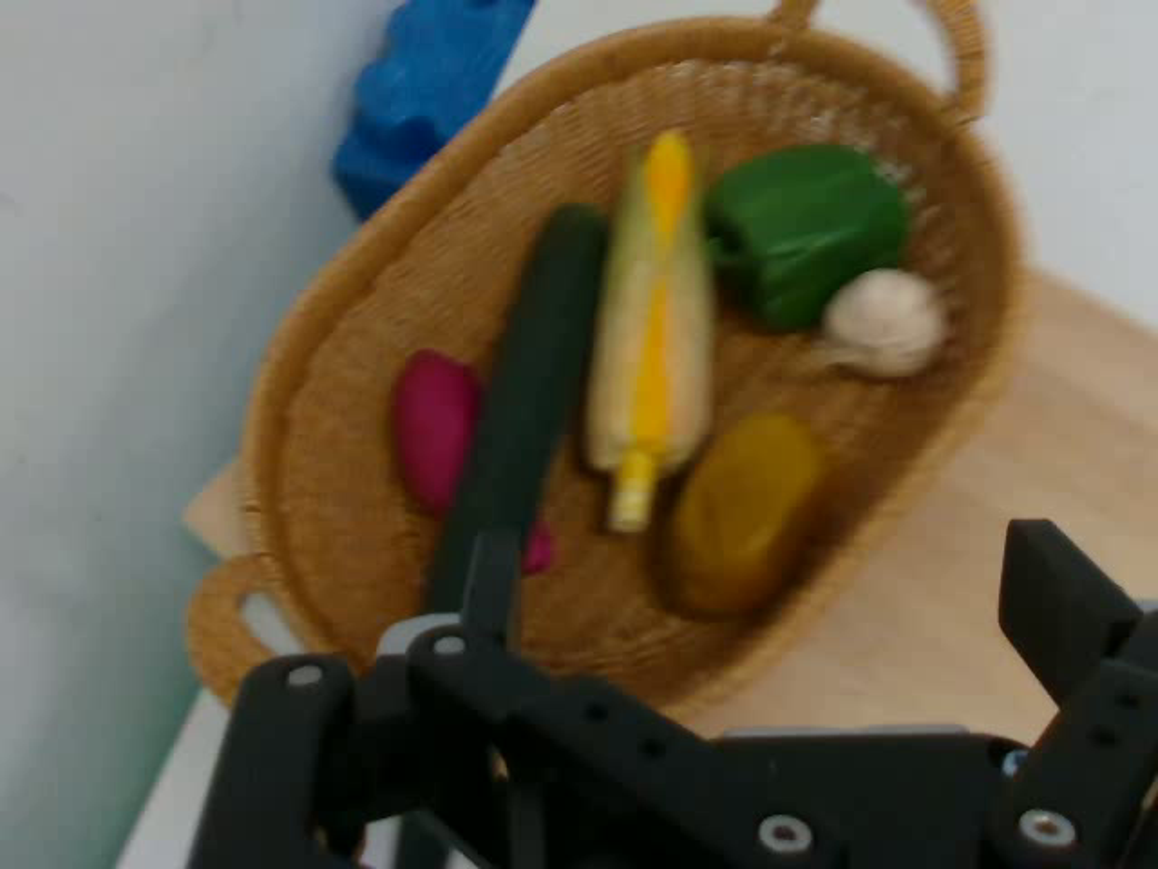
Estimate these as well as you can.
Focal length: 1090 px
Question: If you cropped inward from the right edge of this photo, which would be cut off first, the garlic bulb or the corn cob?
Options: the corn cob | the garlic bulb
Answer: the garlic bulb

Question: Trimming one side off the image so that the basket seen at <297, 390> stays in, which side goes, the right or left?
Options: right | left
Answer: right

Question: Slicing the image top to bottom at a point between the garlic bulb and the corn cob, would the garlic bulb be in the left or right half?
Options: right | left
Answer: right

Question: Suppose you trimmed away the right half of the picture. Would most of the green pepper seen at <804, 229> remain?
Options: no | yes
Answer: no

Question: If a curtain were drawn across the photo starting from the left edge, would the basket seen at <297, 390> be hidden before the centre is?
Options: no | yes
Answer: yes

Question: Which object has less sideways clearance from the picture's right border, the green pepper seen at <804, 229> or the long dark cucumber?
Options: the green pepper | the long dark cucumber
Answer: the green pepper

